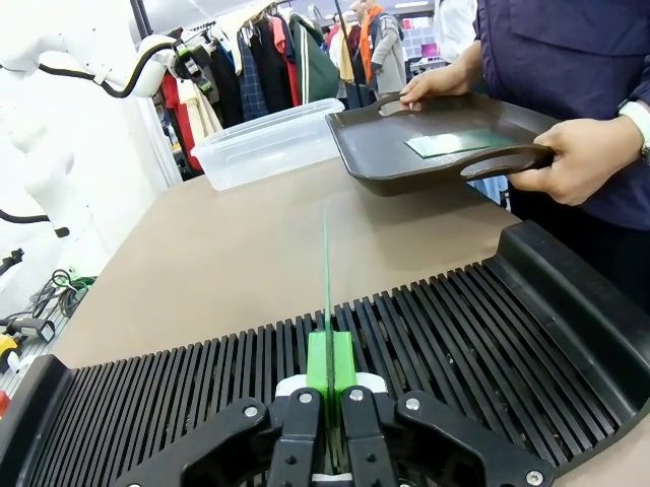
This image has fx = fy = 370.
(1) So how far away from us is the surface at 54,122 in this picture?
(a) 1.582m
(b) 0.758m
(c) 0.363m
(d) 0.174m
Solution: b
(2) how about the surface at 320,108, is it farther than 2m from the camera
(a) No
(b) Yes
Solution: a
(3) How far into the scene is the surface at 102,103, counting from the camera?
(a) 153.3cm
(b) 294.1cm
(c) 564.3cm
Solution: a
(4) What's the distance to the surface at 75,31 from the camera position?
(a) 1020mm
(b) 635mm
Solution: b
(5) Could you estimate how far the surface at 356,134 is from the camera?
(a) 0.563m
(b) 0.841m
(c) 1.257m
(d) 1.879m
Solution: a
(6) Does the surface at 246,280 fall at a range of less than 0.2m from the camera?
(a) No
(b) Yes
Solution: a
